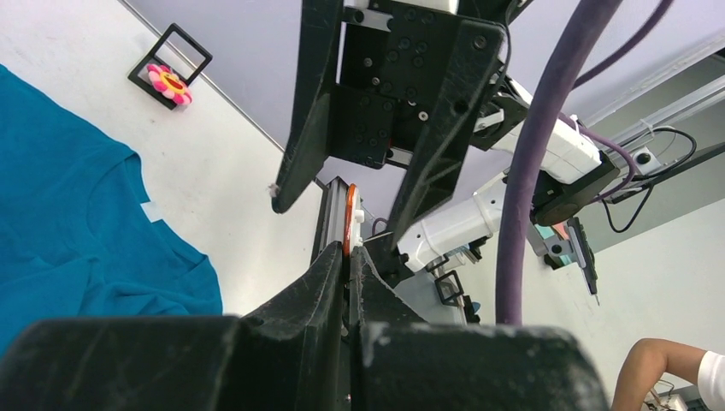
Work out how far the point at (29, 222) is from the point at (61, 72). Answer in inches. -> around 8.3 inches
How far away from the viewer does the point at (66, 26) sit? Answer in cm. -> around 47.2 centimeters
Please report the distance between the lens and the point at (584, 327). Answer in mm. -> around 2270 millimeters
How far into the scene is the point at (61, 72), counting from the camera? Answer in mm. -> around 433 millimeters
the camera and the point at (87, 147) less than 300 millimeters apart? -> no
